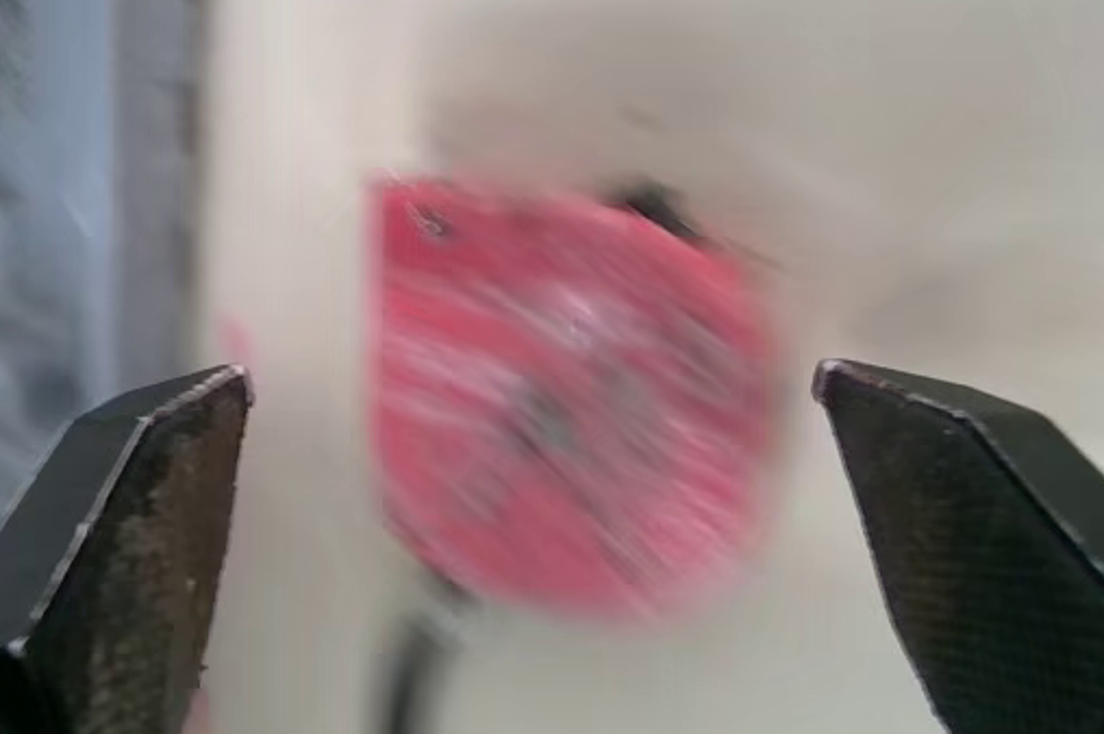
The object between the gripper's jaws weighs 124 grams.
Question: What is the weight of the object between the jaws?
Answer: 124 grams

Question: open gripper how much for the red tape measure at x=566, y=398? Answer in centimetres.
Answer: 5 centimetres

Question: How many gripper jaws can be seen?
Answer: Two gripper jaws can be seen.

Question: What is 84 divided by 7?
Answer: 84 divided by 7 is 12.

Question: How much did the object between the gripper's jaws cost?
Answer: I can't tell its price from the photo.

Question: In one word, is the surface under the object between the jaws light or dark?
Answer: Light

